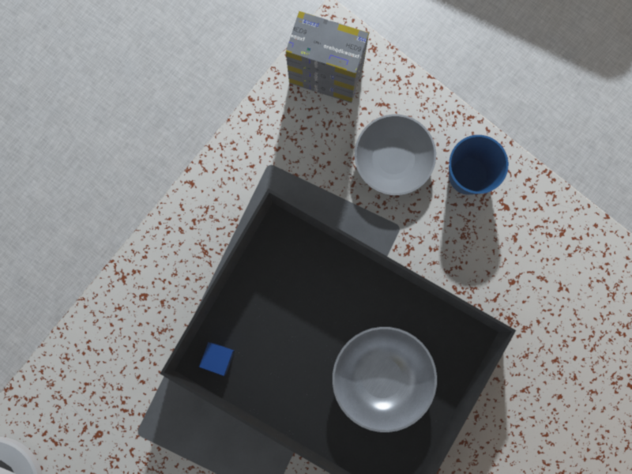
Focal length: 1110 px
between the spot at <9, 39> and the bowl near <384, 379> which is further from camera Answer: The spot at <9, 39>.
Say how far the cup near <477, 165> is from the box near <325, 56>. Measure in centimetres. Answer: 32 centimetres.
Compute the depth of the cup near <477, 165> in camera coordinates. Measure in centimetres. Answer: 169 centimetres.
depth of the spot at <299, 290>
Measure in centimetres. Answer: 167 centimetres.
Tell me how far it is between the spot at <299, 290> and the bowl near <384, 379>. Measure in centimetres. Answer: 18 centimetres.
